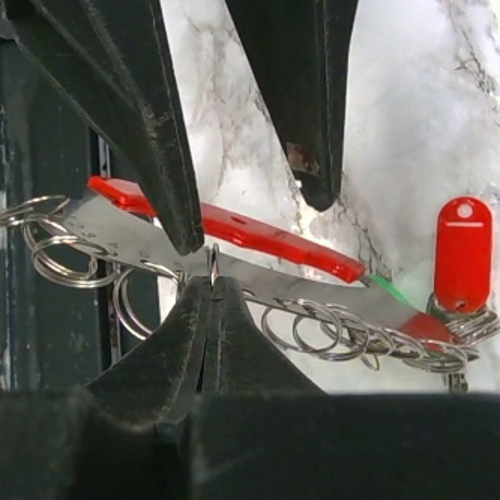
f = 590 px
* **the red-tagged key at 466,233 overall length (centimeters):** 4.8
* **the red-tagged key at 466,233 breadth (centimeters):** 2.2
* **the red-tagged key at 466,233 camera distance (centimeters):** 24.3
